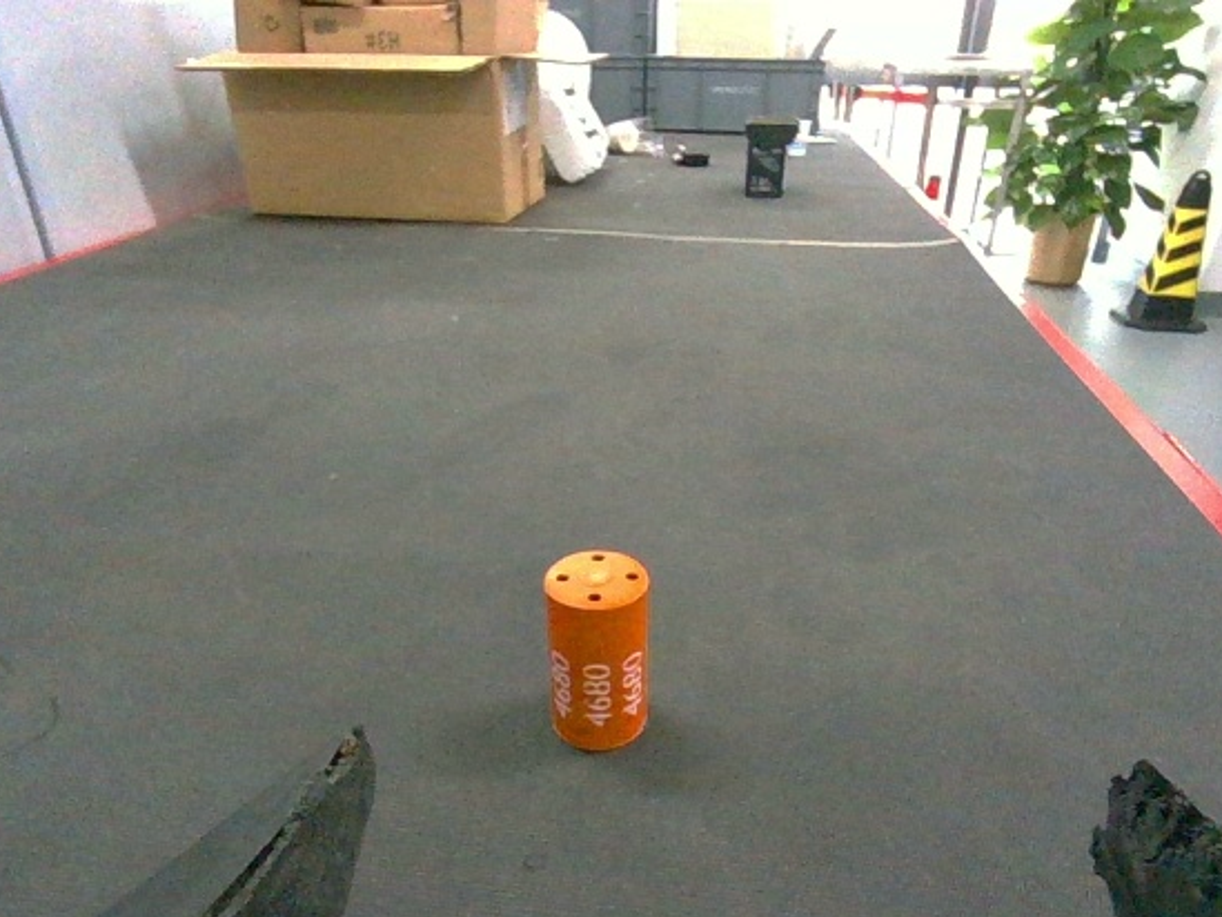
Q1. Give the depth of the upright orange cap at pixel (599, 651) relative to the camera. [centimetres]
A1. The depth is 37 centimetres.

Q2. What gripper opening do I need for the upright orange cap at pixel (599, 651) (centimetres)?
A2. Somewhere near 4 centimetres.

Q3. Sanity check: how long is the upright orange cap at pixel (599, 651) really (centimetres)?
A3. Somewhere around 9 centimetres.

